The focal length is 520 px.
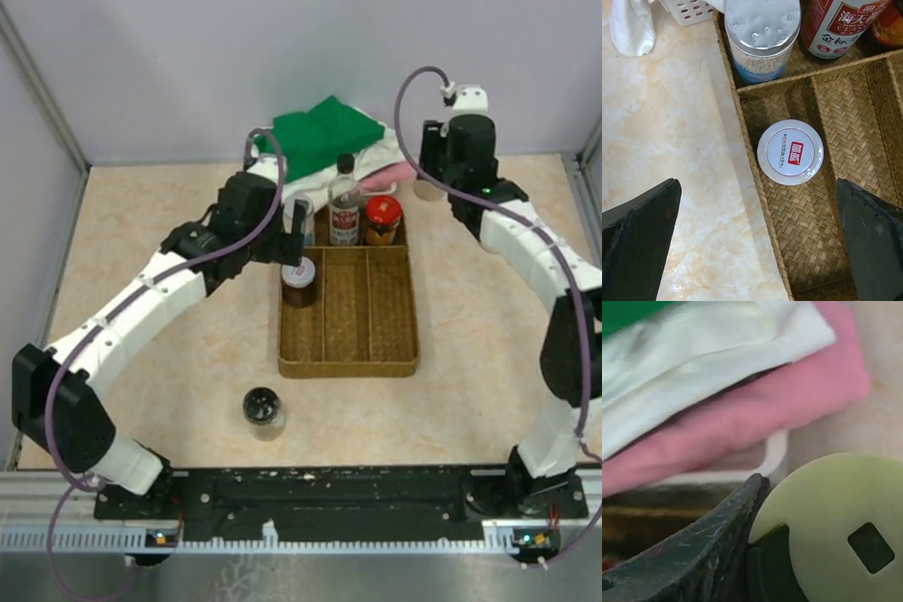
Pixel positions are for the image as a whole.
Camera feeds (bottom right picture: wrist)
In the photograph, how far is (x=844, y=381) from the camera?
0.987ft

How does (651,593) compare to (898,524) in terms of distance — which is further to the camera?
(898,524)

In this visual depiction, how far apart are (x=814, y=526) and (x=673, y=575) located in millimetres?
35

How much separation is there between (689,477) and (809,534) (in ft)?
0.663

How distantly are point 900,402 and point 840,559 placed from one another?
0.291 meters

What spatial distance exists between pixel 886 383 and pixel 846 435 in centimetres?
5.1

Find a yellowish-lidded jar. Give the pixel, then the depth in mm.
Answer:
(871, 541), 107 mm

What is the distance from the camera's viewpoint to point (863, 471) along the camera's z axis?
110mm

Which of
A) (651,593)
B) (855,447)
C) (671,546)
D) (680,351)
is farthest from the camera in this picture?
(855,447)

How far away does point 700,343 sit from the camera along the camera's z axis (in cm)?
29.0

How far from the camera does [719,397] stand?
0.960 ft

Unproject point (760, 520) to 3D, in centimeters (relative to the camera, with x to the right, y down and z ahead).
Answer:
(0.2, 1.4, 11.2)

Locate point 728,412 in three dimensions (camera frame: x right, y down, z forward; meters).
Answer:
(-0.011, -0.021, 0.290)

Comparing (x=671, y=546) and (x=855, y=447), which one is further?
(x=855, y=447)

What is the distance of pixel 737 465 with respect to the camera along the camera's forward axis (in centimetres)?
30.6

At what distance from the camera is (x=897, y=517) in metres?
0.106

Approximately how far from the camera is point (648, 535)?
13.08 inches

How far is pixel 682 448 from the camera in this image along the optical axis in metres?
0.295
